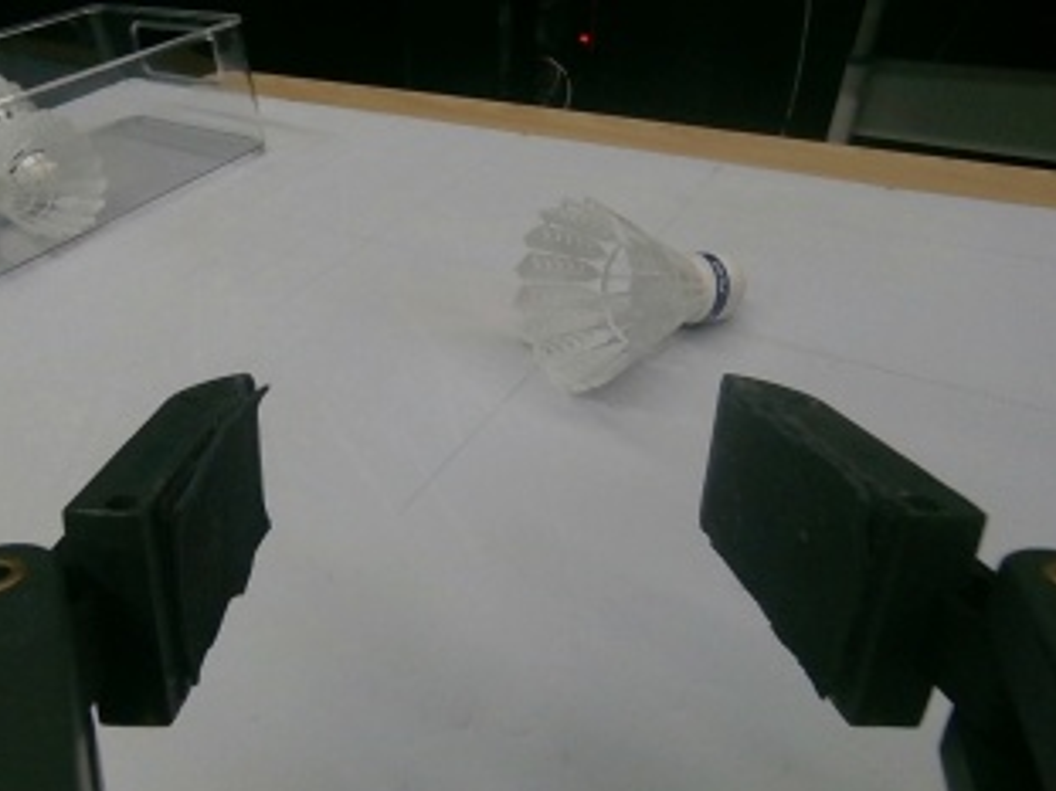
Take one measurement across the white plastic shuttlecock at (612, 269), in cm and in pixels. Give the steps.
Actual size ≈ 5.5 cm
Endpoints: (575, 202), (656, 348)
Size in pixels = √((656 - 575)² + (348 - 202)²) = 167 px
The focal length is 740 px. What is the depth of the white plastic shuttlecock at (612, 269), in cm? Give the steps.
Depth = focal length · actual size / size in pixels = 740 · 5.5 / 167 = 24.4 cm
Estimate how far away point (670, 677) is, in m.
0.170
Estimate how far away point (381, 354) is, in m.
0.282
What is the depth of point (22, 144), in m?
0.341
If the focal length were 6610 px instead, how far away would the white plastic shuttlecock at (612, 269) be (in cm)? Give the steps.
Depth = focal length · actual size / size in pixels = 6610 · 5.5 / 167 = 217.7 cm
